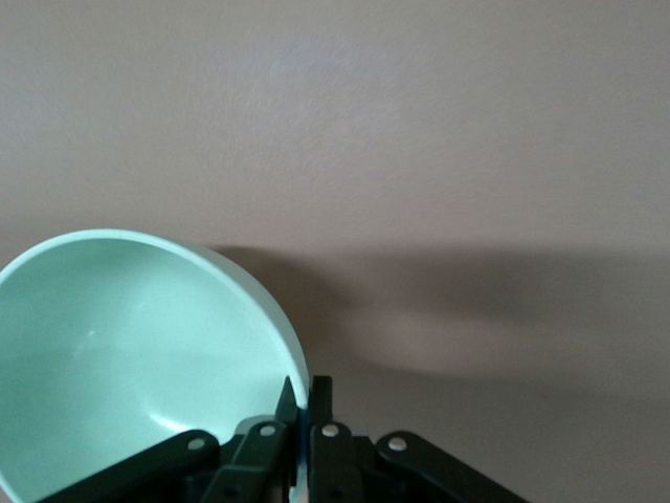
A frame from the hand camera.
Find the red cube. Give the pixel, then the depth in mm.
I'd need a view that shows the red cube, and this one doesn't.

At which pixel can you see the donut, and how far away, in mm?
This image doesn't seem to have a donut in it.

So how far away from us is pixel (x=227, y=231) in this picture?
199mm.

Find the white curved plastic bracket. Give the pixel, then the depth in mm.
No white curved plastic bracket in view, so I can't say.

